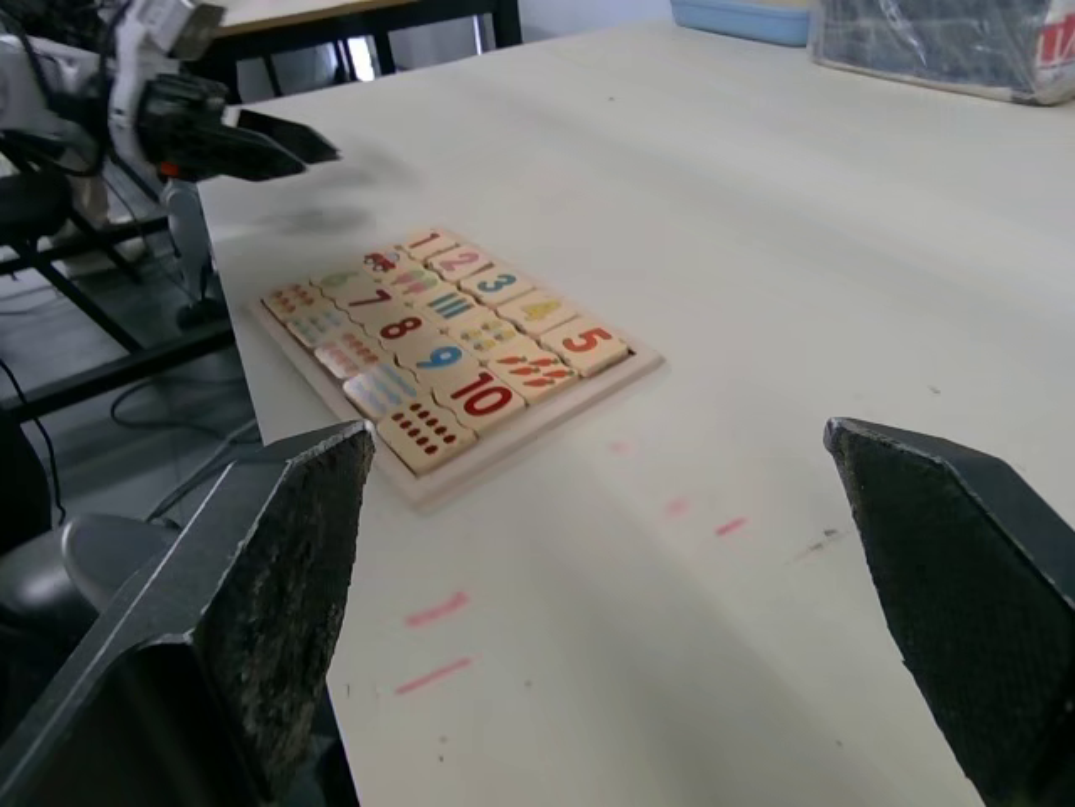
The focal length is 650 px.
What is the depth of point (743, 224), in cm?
37.5
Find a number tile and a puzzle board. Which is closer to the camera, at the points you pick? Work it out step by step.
Number tile: pixel (424, 432), depth ≈ 26.3 cm
Puzzle board: pixel (434, 343), depth ≈ 30.8 cm
Compare the depths: 26.3 < 30.8
Closer: number tile
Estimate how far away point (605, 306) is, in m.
0.325
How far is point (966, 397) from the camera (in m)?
0.247
